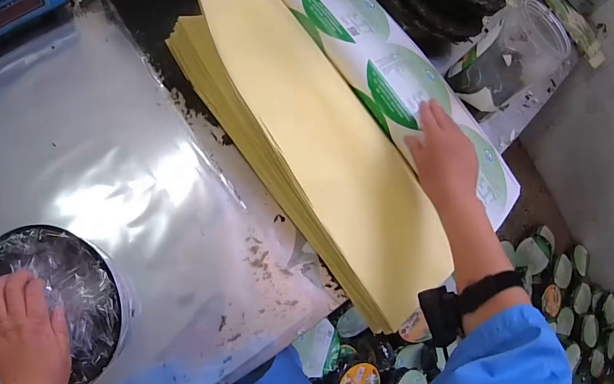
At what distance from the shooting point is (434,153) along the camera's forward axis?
1.415ft

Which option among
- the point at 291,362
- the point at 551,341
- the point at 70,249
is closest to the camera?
the point at 551,341

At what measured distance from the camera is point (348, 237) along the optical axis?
461mm

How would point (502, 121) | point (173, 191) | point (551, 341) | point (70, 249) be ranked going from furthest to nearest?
point (502, 121) → point (173, 191) → point (70, 249) → point (551, 341)

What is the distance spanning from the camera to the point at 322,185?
0.453 m

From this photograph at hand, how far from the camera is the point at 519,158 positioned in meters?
1.609

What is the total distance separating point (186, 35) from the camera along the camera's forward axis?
0.445 meters

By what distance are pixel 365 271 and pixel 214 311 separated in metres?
0.187

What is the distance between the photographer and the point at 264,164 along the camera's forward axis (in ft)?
1.526

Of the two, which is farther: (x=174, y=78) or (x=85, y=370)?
(x=174, y=78)

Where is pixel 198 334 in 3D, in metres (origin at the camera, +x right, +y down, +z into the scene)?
(-0.124, 0.169, 0.418)

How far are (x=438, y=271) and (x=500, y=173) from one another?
7.90 inches

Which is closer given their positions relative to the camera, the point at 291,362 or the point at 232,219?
the point at 232,219

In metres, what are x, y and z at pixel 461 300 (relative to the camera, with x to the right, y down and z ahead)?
(0.168, 0.119, 0.383)

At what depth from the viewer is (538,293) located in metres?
1.296

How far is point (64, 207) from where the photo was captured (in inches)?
16.05

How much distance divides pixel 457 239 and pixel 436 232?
0.350ft

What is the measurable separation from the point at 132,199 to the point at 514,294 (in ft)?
1.458

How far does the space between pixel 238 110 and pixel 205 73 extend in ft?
0.217

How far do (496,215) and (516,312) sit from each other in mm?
233

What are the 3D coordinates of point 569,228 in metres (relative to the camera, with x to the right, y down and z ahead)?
(1.236, 0.192, 1.501)

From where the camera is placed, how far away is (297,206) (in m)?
0.462

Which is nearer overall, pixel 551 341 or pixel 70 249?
pixel 551 341
